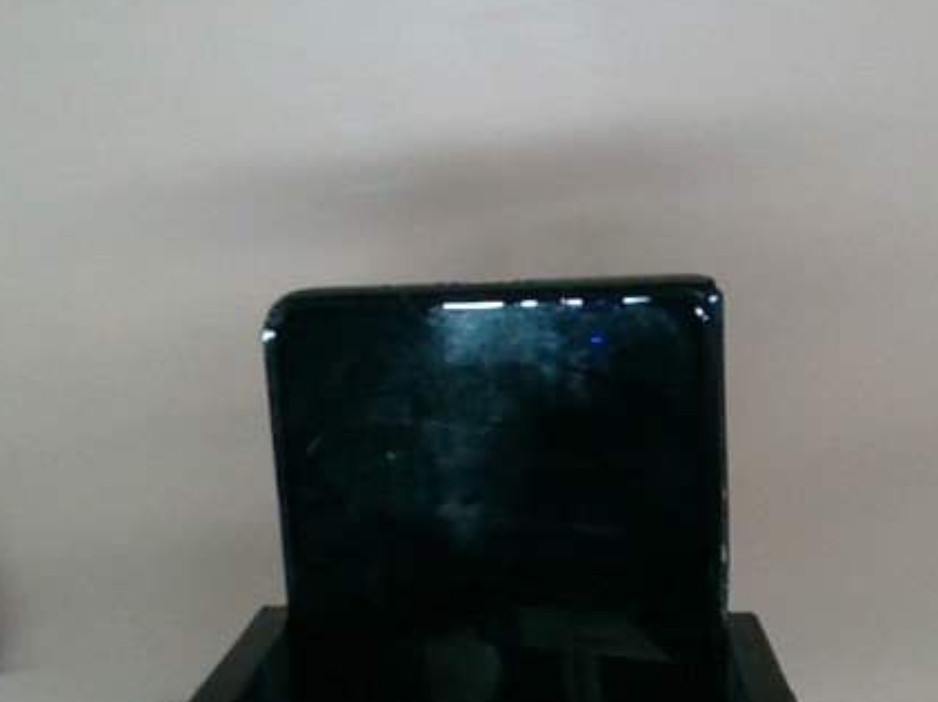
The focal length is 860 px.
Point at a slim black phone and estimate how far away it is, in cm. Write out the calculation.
Location: (499, 454)
Edge pixels: (288, 567), (726, 557)
Size in pixels = √((726 − 288)² + (567 − 557)²) = 438 px
Real size ≈ 7.0 cm
Distance = focal length × real size ÷ size in pixels = 860 × 7.0 ÷ 438 = 13.7 cm
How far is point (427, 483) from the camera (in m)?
0.13
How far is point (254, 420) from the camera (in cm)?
36.0
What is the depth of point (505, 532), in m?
0.13
